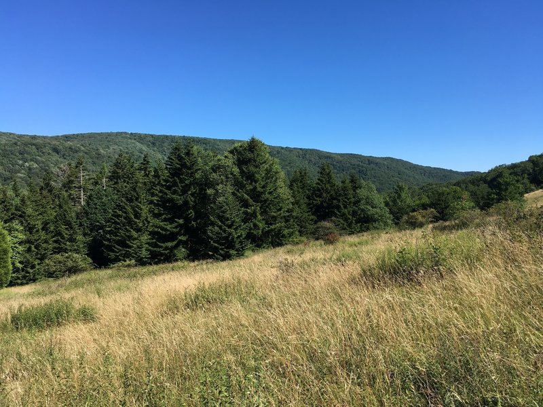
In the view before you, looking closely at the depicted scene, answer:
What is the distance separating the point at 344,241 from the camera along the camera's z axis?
50.6ft

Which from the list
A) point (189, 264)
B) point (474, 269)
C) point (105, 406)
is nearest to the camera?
point (105, 406)

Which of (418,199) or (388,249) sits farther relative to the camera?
(418,199)

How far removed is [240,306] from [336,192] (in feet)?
149

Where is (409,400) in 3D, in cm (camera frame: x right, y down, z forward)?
(88, 126, 181)

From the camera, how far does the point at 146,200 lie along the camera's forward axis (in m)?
38.8

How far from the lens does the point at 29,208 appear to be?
40188mm

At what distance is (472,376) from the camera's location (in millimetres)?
1857

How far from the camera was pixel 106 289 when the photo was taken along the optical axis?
10633 mm

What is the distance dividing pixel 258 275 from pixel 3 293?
2306 cm

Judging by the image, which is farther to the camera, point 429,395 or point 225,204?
point 225,204

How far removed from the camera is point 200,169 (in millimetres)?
33500

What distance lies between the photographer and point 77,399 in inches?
98.1

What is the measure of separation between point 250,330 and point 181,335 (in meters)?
1.04

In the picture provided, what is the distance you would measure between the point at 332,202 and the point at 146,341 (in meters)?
46.9

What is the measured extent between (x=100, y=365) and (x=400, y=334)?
316cm

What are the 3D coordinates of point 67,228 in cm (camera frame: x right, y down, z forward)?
(-3137, 391, 4359)

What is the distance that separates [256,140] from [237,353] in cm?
3142

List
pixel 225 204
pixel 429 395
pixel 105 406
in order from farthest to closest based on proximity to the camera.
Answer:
pixel 225 204 → pixel 105 406 → pixel 429 395

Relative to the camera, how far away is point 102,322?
5.48 meters

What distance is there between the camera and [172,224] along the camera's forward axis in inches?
1267

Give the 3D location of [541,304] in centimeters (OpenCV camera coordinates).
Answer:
(239, 89, 250)
